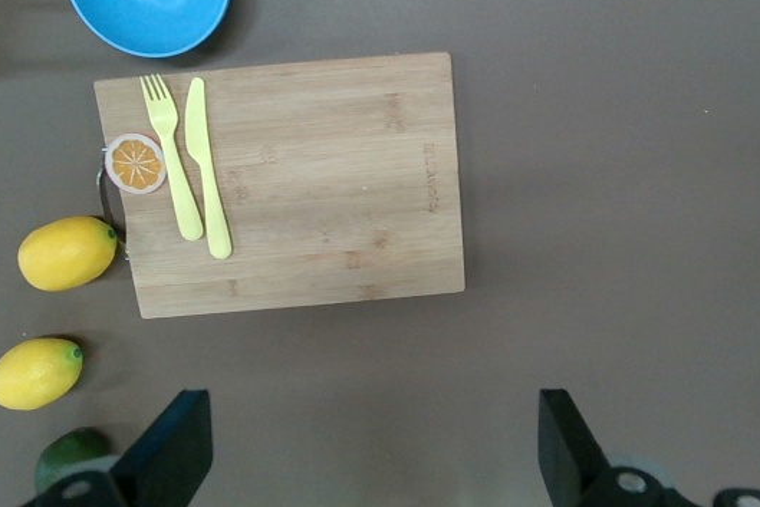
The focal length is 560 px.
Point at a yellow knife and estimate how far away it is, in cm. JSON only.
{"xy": [197, 124], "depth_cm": 51.4}
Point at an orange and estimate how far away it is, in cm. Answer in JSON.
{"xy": [134, 160], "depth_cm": 51.9}
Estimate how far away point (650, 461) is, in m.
0.631
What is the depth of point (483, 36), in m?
0.524
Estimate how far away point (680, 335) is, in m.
0.598
